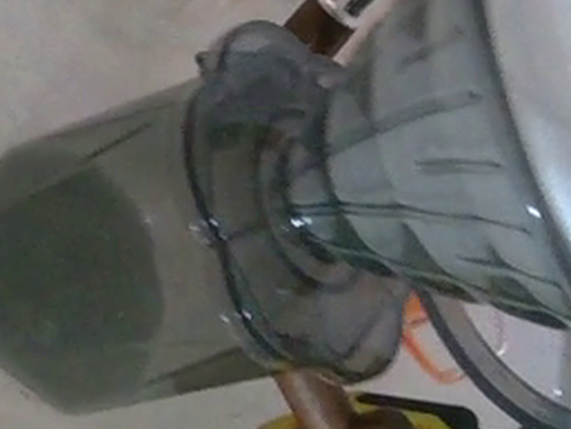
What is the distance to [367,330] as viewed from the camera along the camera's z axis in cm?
22.2

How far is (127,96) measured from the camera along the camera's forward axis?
1.099ft

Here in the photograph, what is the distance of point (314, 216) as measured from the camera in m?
0.195

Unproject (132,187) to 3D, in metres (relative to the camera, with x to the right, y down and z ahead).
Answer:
(-0.037, -0.006, 0.207)

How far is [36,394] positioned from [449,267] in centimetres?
14.6

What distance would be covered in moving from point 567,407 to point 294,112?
0.097 metres

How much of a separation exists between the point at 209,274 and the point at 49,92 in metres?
0.137

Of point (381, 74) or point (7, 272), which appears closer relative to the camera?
point (381, 74)

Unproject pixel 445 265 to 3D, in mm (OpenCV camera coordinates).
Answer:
(29, 10, 173)

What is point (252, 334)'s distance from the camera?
0.197m

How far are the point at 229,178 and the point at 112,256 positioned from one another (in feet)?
0.126

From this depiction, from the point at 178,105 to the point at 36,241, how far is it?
0.058m

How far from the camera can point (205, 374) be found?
0.215 meters

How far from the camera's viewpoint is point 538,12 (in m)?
0.150

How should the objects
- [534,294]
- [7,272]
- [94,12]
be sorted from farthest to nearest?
1. [94,12]
2. [7,272]
3. [534,294]

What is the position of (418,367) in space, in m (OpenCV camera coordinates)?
(0.065, 0.077, 0.454)

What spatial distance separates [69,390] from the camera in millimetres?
243

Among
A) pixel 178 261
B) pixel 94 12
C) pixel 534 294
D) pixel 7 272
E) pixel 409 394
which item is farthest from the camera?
pixel 409 394

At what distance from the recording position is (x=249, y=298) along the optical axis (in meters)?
0.194

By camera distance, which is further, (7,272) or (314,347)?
(7,272)

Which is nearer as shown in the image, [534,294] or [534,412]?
[534,294]

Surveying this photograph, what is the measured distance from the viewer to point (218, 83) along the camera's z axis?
205mm

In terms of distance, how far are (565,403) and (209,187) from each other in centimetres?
10.6
